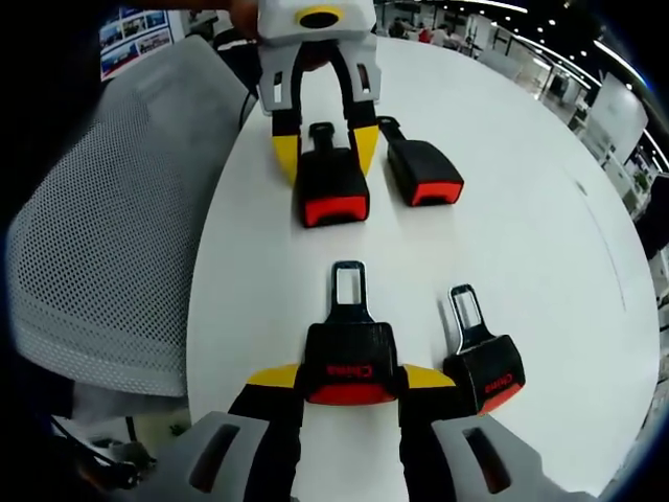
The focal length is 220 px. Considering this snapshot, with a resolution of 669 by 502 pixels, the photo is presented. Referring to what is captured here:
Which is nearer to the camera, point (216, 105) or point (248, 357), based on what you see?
point (248, 357)

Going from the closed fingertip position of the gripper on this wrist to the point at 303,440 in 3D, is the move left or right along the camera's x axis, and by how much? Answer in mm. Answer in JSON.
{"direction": "left", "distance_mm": 30}

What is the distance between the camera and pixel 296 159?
0.572 feet

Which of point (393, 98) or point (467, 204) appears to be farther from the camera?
point (393, 98)

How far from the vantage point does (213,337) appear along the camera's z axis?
139 mm

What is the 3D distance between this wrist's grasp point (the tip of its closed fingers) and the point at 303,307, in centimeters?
4.8

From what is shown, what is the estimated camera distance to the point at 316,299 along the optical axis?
154 mm

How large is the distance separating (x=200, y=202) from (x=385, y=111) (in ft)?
0.937

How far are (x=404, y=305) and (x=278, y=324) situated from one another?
0.090 metres

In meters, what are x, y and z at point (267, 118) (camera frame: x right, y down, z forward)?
(-0.111, -0.206, 0.268)

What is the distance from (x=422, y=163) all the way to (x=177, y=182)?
256mm

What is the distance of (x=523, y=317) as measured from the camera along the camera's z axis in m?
0.146

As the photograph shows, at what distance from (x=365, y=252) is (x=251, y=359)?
0.116 m

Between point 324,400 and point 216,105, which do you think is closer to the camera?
point 324,400

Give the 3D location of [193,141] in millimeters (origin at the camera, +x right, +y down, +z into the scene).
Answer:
(-195, -154, 215)

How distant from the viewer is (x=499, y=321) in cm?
14.6

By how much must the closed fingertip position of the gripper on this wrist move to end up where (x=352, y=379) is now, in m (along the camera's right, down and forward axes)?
(0.002, 0.001, -0.023)

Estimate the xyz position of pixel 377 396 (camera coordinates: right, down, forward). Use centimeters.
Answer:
(1.9, 7.4, 10.0)

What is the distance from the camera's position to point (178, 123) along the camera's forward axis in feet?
0.617

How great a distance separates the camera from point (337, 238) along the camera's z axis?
0.176m

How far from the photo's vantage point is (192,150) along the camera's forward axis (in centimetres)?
21.3

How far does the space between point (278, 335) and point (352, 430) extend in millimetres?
84

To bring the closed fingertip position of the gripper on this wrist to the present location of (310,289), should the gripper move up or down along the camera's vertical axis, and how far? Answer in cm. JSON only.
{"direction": "up", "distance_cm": 3.9}

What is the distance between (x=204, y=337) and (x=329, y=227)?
0.443ft

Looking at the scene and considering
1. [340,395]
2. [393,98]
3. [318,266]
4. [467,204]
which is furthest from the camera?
[393,98]

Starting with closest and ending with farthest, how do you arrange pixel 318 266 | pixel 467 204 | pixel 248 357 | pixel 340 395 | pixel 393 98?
pixel 340 395, pixel 248 357, pixel 318 266, pixel 467 204, pixel 393 98

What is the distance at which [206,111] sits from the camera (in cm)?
22.9
